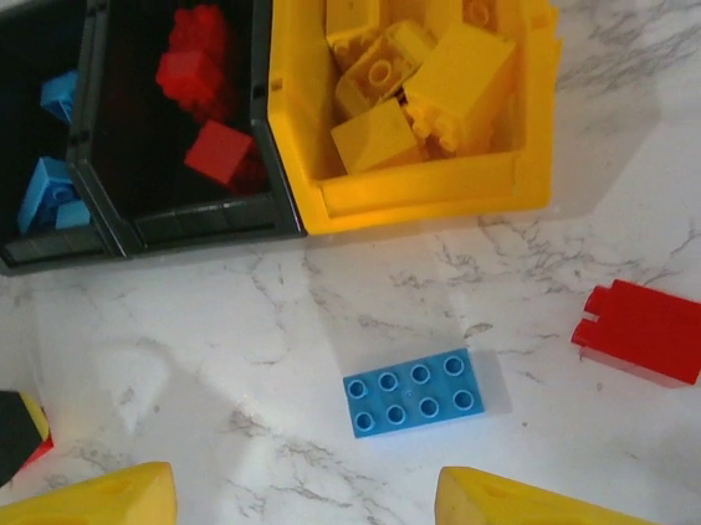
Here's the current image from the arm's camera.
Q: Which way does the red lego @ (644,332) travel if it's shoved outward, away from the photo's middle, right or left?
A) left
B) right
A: B) right
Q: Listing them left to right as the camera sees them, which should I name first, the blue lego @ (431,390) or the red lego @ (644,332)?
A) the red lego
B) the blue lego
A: B) the blue lego
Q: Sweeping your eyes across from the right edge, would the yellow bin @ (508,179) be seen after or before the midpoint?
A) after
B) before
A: B) before
